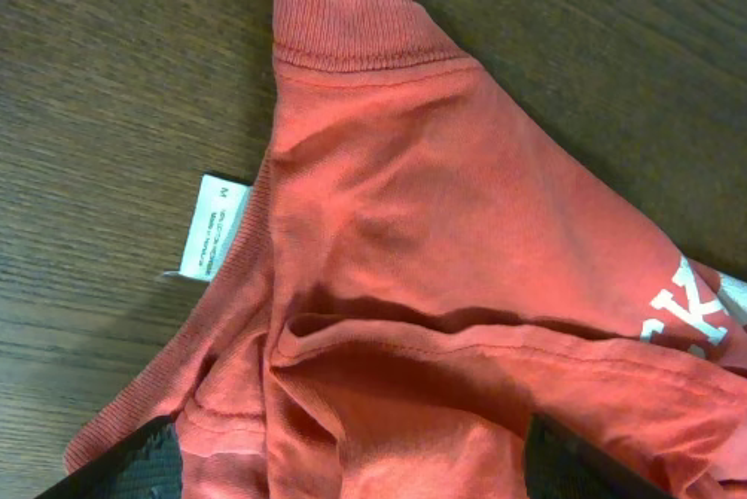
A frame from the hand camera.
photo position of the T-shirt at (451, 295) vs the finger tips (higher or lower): higher
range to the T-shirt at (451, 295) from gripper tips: 81 mm
